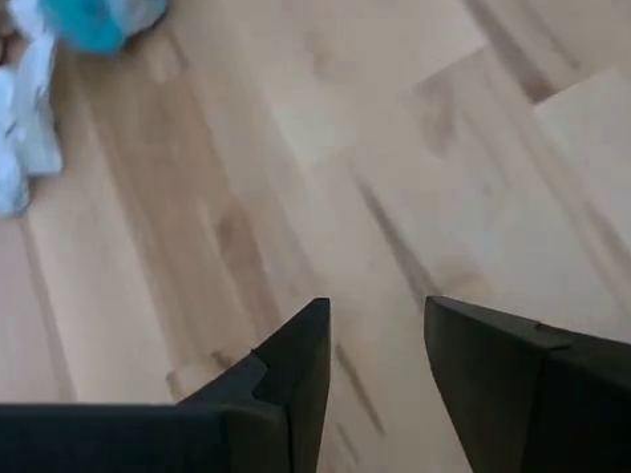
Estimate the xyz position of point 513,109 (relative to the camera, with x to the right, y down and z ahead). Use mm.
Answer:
(75, -48, 158)

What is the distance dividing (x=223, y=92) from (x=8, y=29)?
13.5 cm

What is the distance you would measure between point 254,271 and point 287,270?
14mm

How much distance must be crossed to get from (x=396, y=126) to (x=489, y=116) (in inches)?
1.39

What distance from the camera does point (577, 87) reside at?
0.153 metres

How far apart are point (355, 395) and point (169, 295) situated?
0.088m

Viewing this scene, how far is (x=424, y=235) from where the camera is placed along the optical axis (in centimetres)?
15.9

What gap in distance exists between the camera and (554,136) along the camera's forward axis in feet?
0.499

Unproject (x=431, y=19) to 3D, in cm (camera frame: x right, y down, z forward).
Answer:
(4.8, -8.9, 17.4)

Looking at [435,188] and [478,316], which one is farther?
[435,188]

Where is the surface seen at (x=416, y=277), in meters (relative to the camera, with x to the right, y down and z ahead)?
(0.037, 0.015, 0.157)

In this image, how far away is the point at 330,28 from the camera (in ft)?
0.611

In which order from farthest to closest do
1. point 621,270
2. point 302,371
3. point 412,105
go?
point 412,105, point 621,270, point 302,371

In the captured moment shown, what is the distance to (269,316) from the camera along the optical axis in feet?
0.559

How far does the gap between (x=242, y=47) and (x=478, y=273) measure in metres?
0.143

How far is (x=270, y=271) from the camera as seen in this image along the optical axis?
17.4 centimetres

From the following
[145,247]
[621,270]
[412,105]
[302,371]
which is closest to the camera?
[302,371]

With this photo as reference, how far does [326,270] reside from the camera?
0.549 ft

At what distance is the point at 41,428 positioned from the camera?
0.036m

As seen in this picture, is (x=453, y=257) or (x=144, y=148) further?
(x=144, y=148)

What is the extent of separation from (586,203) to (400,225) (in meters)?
0.065

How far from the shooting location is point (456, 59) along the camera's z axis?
16.8 cm

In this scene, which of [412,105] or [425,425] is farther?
[412,105]
